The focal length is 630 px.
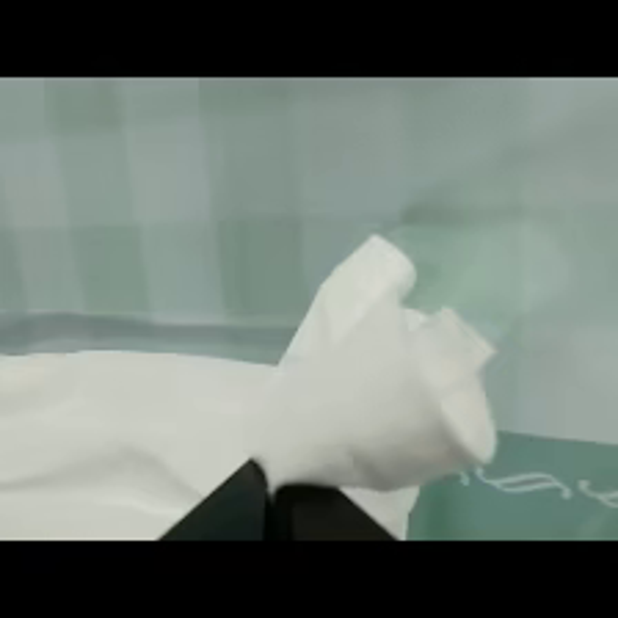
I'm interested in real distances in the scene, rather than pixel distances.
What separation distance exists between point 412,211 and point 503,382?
71 millimetres

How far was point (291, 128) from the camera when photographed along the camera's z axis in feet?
0.782

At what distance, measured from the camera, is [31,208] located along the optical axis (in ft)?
1.018

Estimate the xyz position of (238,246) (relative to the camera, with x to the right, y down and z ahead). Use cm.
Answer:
(-1.2, -4.0, 26.5)

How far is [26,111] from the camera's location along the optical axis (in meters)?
0.293

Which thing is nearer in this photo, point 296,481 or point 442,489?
point 296,481

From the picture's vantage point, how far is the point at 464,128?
0.693 ft

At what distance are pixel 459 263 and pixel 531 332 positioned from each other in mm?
35

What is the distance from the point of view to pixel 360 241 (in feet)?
0.789

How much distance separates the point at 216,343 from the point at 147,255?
0.051 meters

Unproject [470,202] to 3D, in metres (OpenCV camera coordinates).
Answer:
(0.070, -0.048, 0.218)

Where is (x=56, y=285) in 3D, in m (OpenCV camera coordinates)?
(-0.107, -0.029, 0.319)

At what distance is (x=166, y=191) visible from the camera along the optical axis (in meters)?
0.272

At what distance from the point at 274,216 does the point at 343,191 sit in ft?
0.101

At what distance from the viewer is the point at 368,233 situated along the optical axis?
0.781ft

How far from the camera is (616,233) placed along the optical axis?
0.659 feet

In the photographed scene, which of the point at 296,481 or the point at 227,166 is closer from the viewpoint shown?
the point at 296,481

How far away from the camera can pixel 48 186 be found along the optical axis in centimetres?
30.1

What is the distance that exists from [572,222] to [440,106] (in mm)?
58

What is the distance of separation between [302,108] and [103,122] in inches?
3.71
